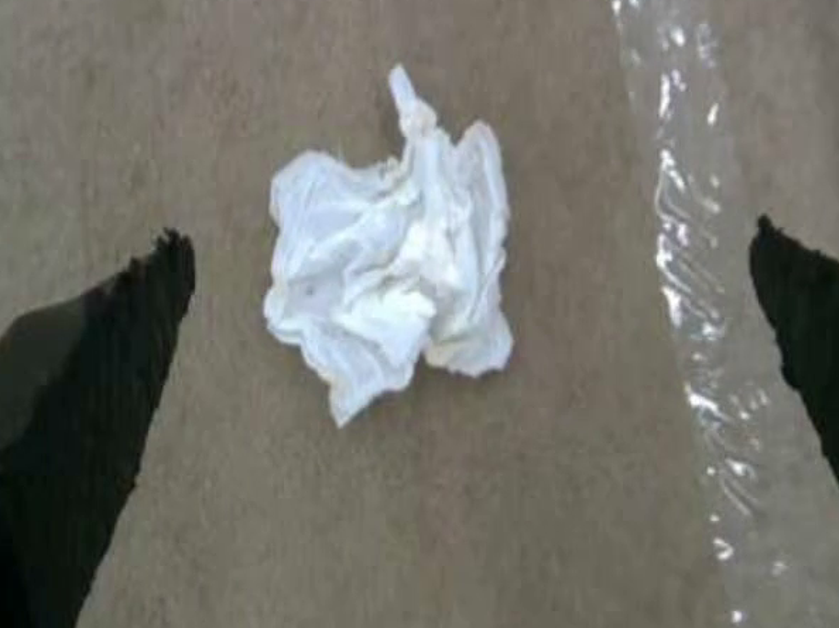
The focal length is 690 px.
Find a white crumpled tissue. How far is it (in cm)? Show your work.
Position in the image: (390, 267)
Edge pixels: (272, 250), (505, 242)
Size in the image = sqrt((505 - 272)**2 + (250 - 242)**2) = 233 px
True size ~ 9.7 cm
Depth = focal length * true size / size in the image = 690 * 9.7 / 233 = 28.7 cm
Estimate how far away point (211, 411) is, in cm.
29.0
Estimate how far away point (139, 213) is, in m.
0.302
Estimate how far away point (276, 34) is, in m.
0.316
